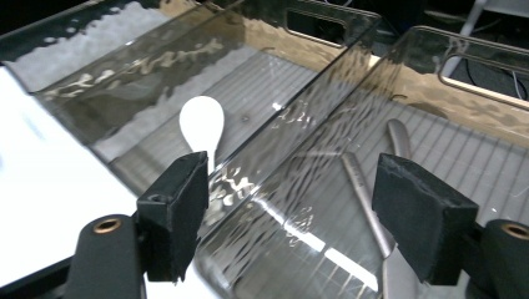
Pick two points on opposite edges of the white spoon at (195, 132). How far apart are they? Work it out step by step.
True span ~ 4.1 cm
Opposite edges: (180, 129), (219, 137)
Apparent span = sqrt((219 - 180)**2 + (137 - 129)**2) = 40 px
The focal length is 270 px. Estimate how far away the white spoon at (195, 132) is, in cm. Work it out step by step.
Depth = focal length * true span / apparent span = 270 * 4.1 / 40 = 27.7 cm
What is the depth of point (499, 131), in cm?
24.0
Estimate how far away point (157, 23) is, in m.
0.44
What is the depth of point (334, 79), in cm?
23.0
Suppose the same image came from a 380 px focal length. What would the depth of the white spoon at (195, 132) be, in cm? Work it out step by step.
Depth = focal length * true span / apparent span = 380 * 4.1 / 40 = 38.9 cm
